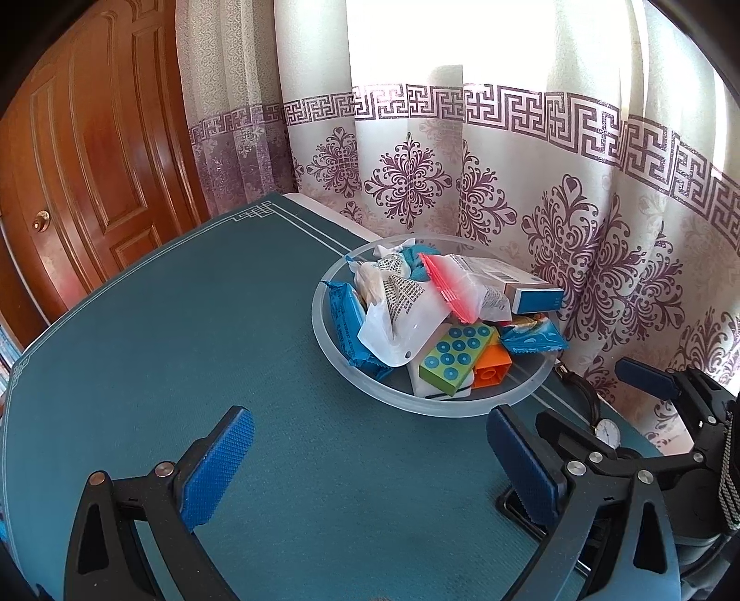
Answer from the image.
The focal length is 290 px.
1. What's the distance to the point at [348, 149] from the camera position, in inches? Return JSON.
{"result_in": 18.2}
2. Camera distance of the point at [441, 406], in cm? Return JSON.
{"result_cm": 17.2}
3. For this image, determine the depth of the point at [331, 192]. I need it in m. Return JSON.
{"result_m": 0.511}
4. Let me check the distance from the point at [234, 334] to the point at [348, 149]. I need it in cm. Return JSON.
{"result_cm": 40.2}
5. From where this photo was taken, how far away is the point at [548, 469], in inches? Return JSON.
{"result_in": 2.4}
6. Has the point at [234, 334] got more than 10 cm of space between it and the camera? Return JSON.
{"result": true}
